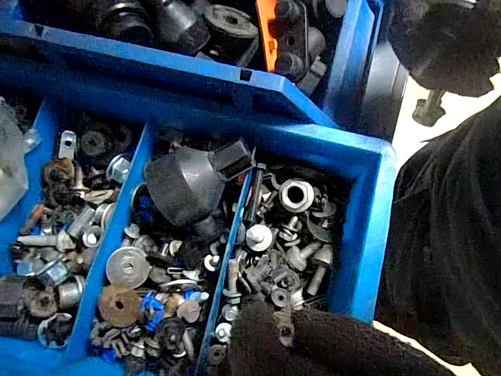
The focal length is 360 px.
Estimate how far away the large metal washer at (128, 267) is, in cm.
25.6
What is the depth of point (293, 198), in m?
0.265
